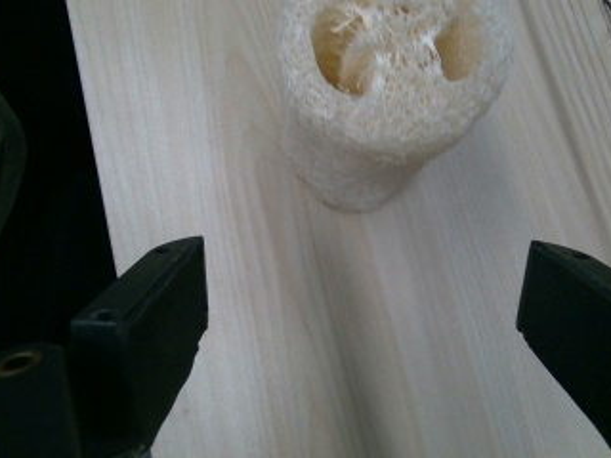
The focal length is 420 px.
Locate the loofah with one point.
(394, 90)
